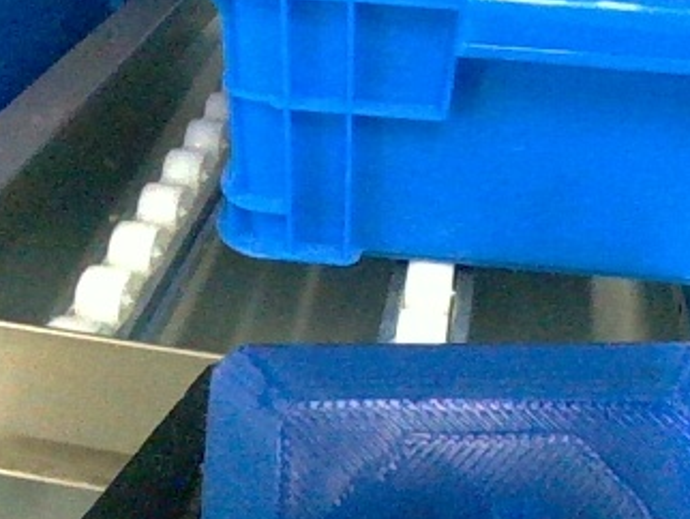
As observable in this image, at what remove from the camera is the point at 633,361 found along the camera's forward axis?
69mm

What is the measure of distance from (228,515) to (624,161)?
31.5 centimetres

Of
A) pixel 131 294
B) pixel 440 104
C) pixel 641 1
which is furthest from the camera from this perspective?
pixel 131 294

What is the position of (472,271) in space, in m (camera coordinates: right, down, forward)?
(0.062, 0.006, 0.419)

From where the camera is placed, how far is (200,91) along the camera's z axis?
59.7cm

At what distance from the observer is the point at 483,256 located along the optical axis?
15.58 inches

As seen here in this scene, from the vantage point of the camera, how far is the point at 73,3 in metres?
0.578

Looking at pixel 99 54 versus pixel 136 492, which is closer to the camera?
pixel 136 492

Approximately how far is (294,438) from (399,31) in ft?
0.914

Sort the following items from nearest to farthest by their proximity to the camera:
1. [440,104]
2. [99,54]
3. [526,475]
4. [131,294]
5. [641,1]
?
[526,475], [641,1], [440,104], [131,294], [99,54]

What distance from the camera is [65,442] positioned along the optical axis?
1.241 ft

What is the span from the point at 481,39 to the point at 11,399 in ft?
0.781

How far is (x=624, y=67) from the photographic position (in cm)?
30.6

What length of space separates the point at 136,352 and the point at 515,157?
0.170m

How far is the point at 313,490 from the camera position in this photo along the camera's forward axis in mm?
65

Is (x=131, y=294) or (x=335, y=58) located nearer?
(x=335, y=58)

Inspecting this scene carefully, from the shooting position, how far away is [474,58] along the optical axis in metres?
0.328

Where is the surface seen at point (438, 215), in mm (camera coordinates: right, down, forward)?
(41, -20, 382)

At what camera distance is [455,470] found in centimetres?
6.5

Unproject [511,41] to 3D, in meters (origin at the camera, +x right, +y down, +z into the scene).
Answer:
(0.060, -0.079, 0.308)

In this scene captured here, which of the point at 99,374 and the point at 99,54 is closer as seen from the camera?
the point at 99,374

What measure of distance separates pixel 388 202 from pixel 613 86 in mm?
109
